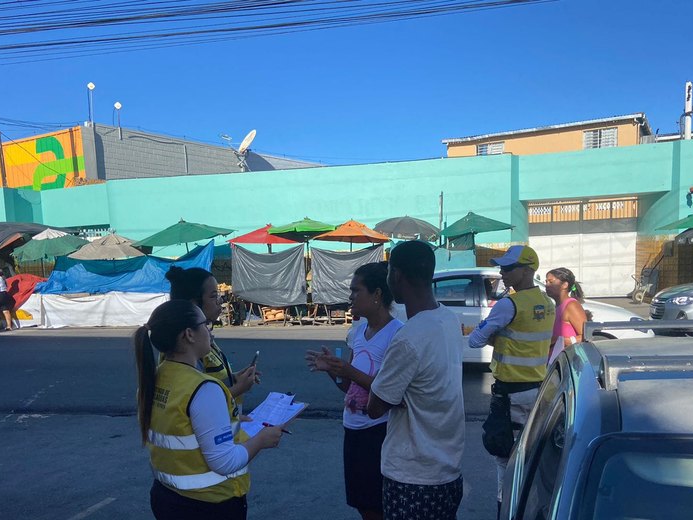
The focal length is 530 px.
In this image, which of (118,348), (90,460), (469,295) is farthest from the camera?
(118,348)

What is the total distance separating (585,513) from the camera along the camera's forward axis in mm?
1317

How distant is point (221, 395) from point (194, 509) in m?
0.48

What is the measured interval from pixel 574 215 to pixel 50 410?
52.2ft

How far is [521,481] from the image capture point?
2.02 metres

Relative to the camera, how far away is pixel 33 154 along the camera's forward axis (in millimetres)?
25051

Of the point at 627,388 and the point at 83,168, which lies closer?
the point at 627,388

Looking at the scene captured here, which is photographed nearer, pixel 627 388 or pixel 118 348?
pixel 627 388

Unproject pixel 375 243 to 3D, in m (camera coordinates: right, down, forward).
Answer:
(0.91, -0.51, 16.52)

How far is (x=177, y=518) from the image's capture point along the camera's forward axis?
213cm

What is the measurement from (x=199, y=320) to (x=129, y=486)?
121 inches

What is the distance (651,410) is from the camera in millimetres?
1426

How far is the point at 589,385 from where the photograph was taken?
64.8 inches

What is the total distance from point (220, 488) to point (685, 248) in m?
17.1

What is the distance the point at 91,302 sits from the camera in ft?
49.6

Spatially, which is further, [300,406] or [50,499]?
[50,499]

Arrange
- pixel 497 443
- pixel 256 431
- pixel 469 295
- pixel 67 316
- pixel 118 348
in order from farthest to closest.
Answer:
1. pixel 67 316
2. pixel 118 348
3. pixel 469 295
4. pixel 497 443
5. pixel 256 431

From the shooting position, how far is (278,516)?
3835 mm

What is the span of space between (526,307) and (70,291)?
1503 centimetres

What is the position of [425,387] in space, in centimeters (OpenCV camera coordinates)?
(33, 53, 218)

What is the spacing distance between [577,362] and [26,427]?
21.3 ft

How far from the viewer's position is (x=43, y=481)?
4677mm

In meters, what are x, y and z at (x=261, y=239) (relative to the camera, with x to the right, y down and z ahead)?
(-2.48, -0.60, 15.53)
